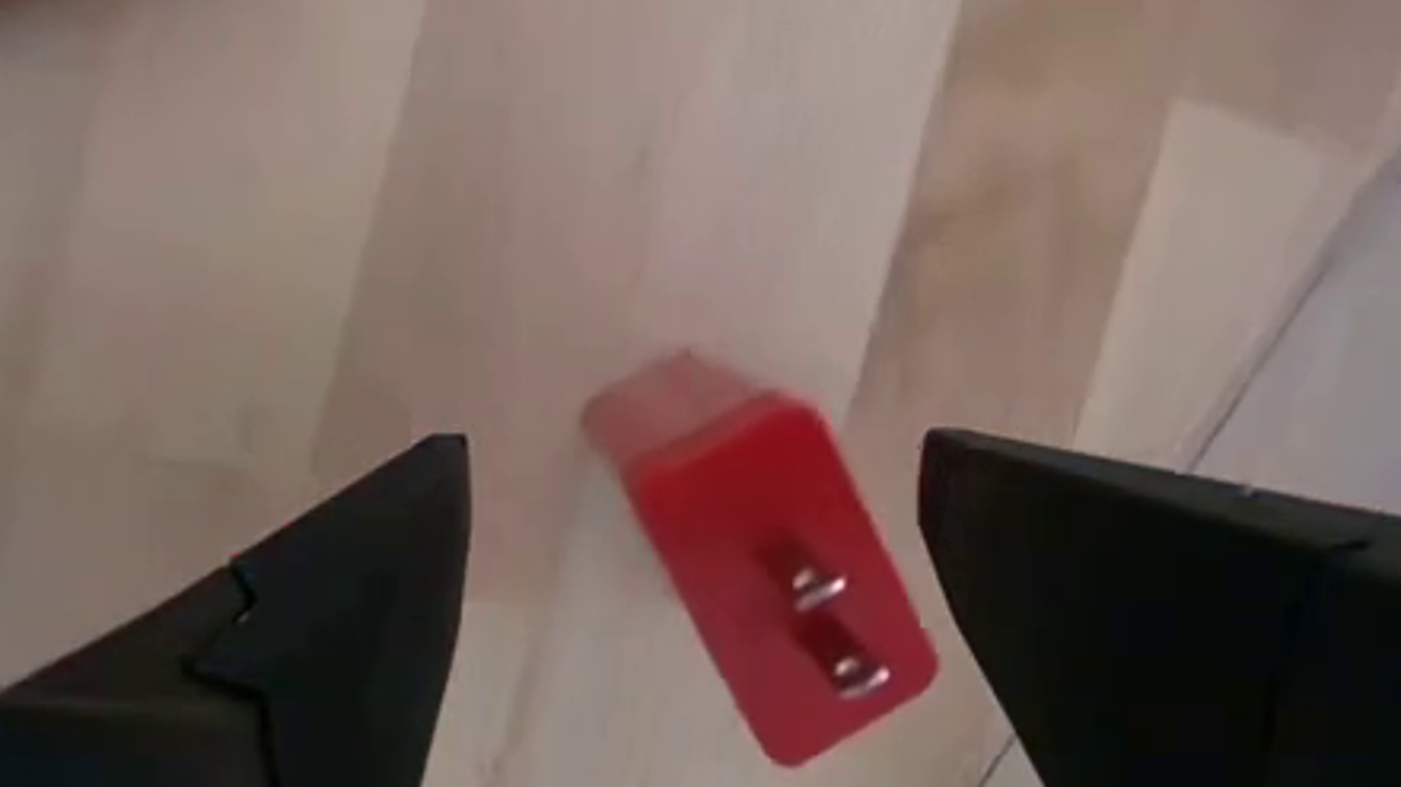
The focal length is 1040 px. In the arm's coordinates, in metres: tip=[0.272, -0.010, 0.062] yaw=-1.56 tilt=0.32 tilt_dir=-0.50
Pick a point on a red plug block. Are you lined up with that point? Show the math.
Red plug block: pixel (749, 546)
Where the gripper would land: (655, 433)
Error right in the image: about 0.011 m
Error up in the image: about -0.013 m
Image right, in the arm's axes = (cos(yaw), sin(yaw)) = (cos(-1.56), sin(-1.56)) = (0.011, -1.000)
Image up, in the arm's axes = (-sin(yaw), cos(yaw)) = (1.000, 0.011)
Move = error right * image right + error up * image up = 0.011 * (0.011, -1.000) + (-0.013) * (1.000, 0.011) = (-0.013, -0.011) m
New position = tip + move = (0.272, -0.010) + (-0.013, -0.011) = (0.259, -0.021) m
Distance to move = sqrt((-0.013)^2 + (-0.011)^2) = 0.017 m
Lined up (within 0.02 m)? 0.017 < 0.02, so yes
